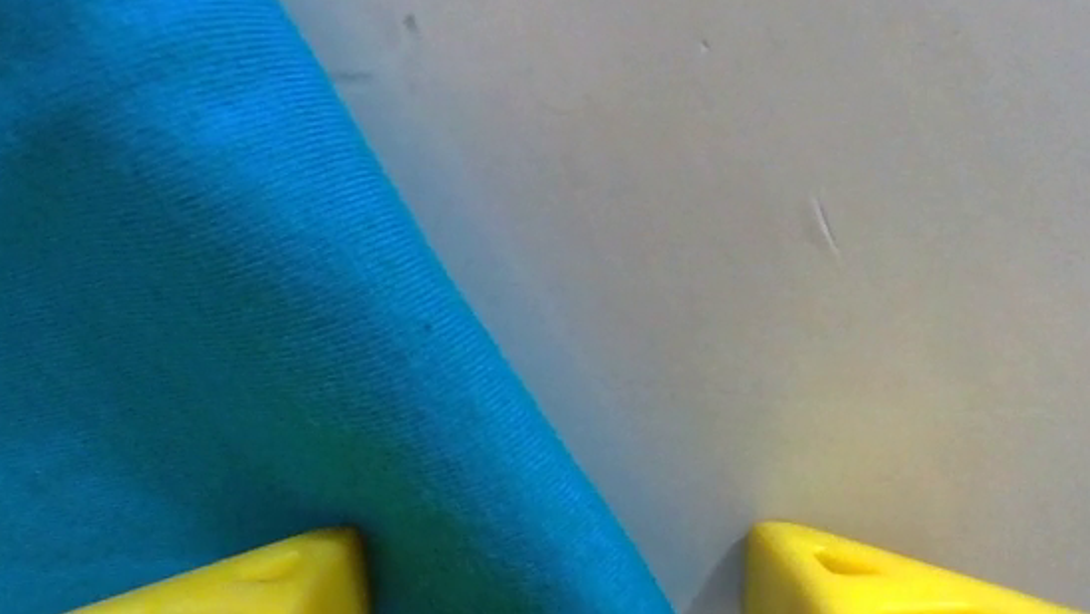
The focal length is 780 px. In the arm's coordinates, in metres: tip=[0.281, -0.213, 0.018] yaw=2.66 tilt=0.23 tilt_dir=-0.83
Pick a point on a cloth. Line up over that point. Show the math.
Cloth: at (195, 348)
Going straight down, the gripper lands at: (556, 569)
Offset right in the image ≈ -0.036 m
Offset up in the image ≈ 0.031 m
Image right, in the arm's axes = (cos(yaw), sin(yaw)) = (cos(2.66), sin(2.66)) = (-0.886, 0.463)
Image up, in the arm's axes = (-sin(yaw), cos(yaw)) = (-0.463, -0.886)
Move = offset right × image right + offset up × image up = -0.036 × (-0.886, 0.463) + 0.031 × (-0.463, -0.886) = (0.018, -0.044) m
Goal = tip + move = (0.281, -0.213) + (0.018, -0.044) = (0.299, -0.257) m
Length of the move = √(0.018² + (-0.044)²) = 0.048 m
Lined up before moving (within 0.02 m)? 0.048 ≥ 0.02, so no
